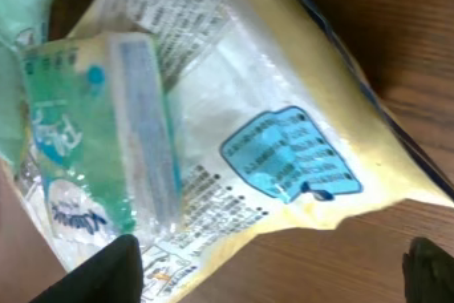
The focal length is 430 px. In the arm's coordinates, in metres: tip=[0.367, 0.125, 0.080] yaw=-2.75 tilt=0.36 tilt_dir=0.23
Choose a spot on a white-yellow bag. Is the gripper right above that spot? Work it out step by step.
White-yellow bag: at (299, 157)
Spot straight below the gripper: (320, 165)
Gap right in the image ≈ -0.008 m
Gap up in the image ≈ 0.000 m
Image right, in the arm's axes = (cos(yaw), sin(yaw)) = (cos(-2.75), sin(-2.75)) = (-0.924, -0.382)
Image up, in the arm's axes = (-sin(yaw), cos(yaw)) = (0.382, -0.924)
Move = gap right * image right + gap up * image up = -0.008 * (-0.924, -0.382) + 0.000 * (0.382, -0.924) = (0.007, 0.003) m
New position = tip + move = (0.367, 0.125) + (0.007, 0.003) = (0.374, 0.128) m
Distance to move = sqrt(0.007^2 + 0.003^2) = 0.008 m
Lined up (within 0.02 m)? 0.008 < 0.02, so yes
